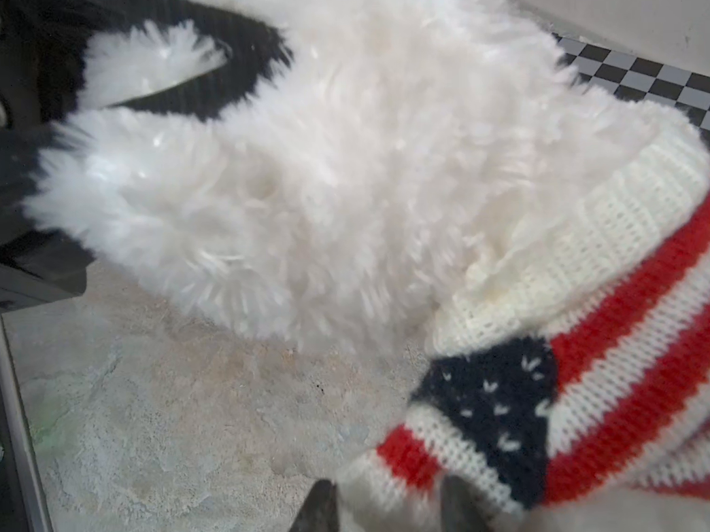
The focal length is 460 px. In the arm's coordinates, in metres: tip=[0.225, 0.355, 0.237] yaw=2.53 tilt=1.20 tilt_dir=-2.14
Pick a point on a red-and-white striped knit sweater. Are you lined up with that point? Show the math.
Red-and-white striped knit sweater: at (702, 314)
Going straight down, the gripper lands at: (373, 507)
Error right in the picture ≈ 0.061 m
Error up in the picture ≈ 0.019 m
Picture right, in the arm's axes = (cos(yaw), sin(yaw)) = (cos(2.53), sin(2.53)) = (-0.819, 0.574)
Picture up, in the arm's axes = (-sin(yaw), cos(yaw)) = (-0.574, -0.819)
Move = error right × picture right + error up × picture up = 0.061 × (-0.819, 0.574) + 0.019 × (-0.574, -0.819) = (-0.061, 0.019) m
Target = tip + move = (0.225, 0.355) + (-0.061, 0.019) = (0.164, 0.374) m
Length of the move = √((-0.061)² + 0.019²) = 0.064 m
Lined up (within 0.02 m)? 0.064 ≥ 0.02, so no
